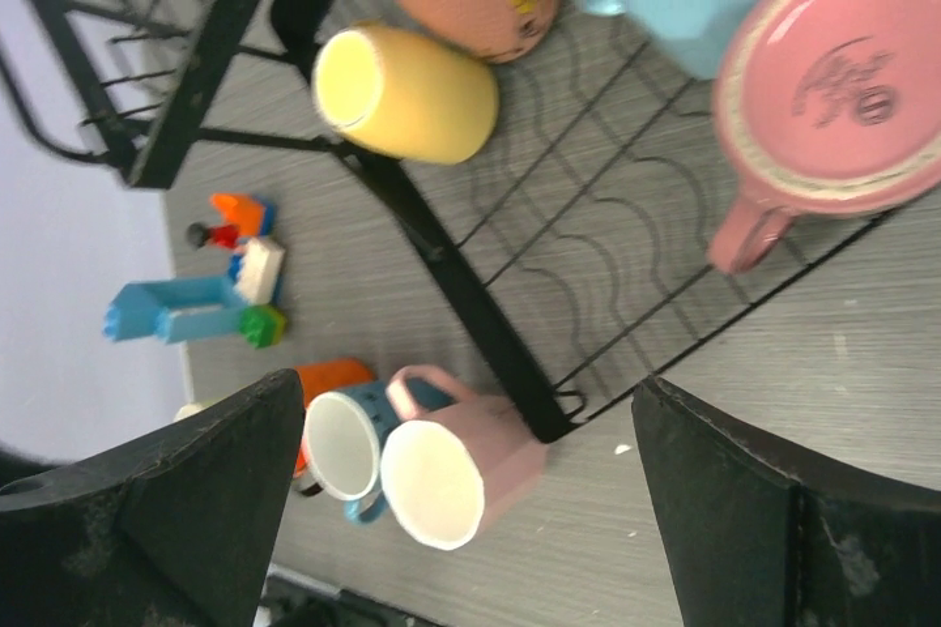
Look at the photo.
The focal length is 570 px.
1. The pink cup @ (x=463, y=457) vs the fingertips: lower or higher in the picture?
lower
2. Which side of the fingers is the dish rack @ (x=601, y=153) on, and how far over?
right 83 millimeters
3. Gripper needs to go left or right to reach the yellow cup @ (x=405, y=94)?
left
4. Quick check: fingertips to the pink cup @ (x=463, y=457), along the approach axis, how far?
roughly 78 millimeters
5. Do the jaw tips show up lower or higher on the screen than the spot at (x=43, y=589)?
higher
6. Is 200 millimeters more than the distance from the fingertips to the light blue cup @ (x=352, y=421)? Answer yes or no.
no
